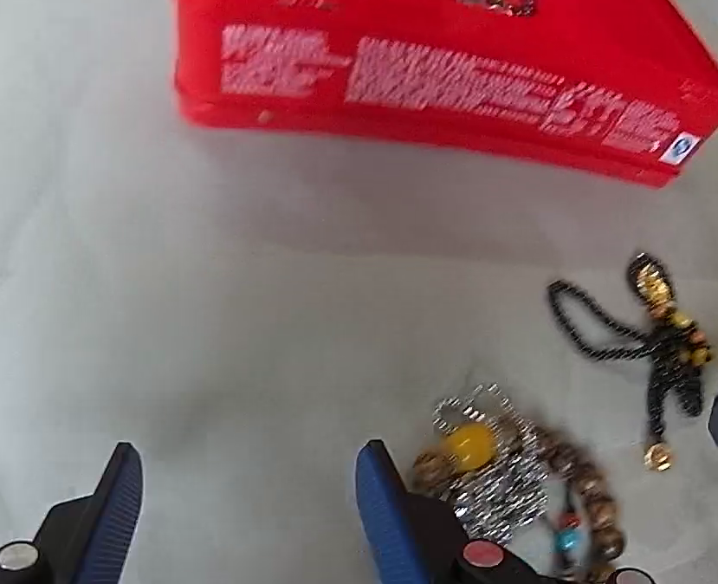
Input: Less than 4cm between the lens and point (x=393, y=506)? Answer yes or no.
Output: no
Input: Given 11cm, is point (x=488, y=91) nearer the camera than that? Answer yes or no.
Output: no
Input: camera to point (x=410, y=150) longer than camera to point (x=320, y=276)? Answer yes or no.
Output: yes
Input: I want to know how far point (x=417, y=529) is from point (x=393, y=506).
Output: The straight-line distance between point (x=417, y=529) and point (x=393, y=506) is 0.8cm.
Input: What's farther from the viewpoint: point (x=417, y=529) or point (x=62, y=67)?
Output: Checking point (x=417, y=529) against point (x=62, y=67), the farther from the camera turns out to be point (x=62, y=67).
Input: What distance is there between point (x=410, y=150) and point (x=62, y=67)?
Output: Measured point to point, point (x=410, y=150) and point (x=62, y=67) are 15.1cm apart.
Input: Please compute the straight-line distance between point (x=488, y=91) and point (x=107, y=36).
Output: A string stretched from point (x=488, y=91) to point (x=107, y=36) would measure 16.5cm.
